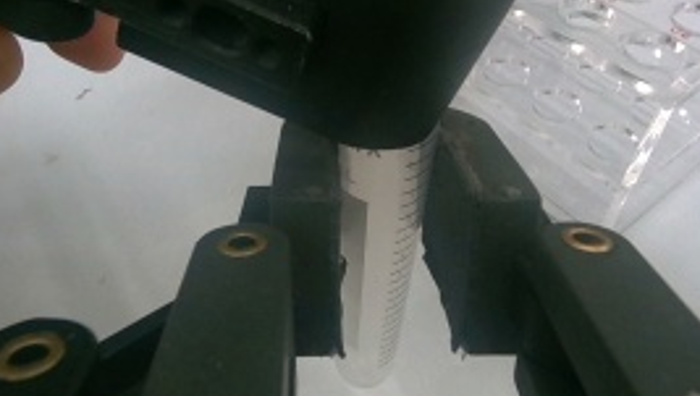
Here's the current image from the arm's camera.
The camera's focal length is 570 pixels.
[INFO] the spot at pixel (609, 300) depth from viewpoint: 6.2 cm
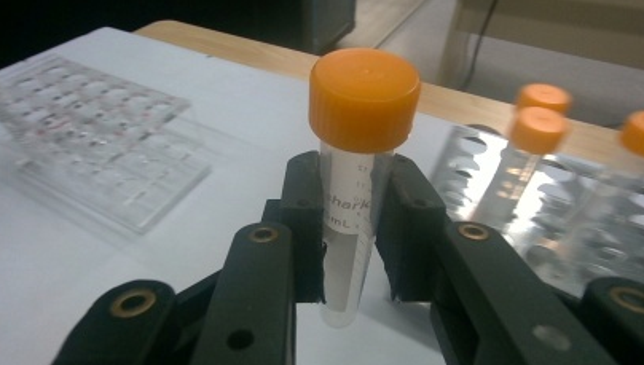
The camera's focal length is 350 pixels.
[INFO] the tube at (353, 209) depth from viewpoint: 7.6 cm
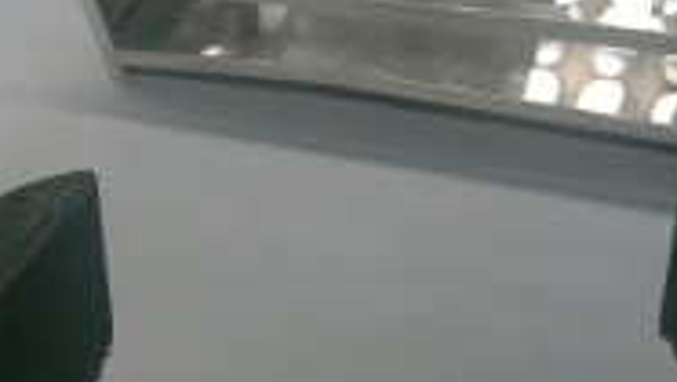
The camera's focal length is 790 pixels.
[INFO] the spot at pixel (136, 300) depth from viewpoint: 19.9 cm
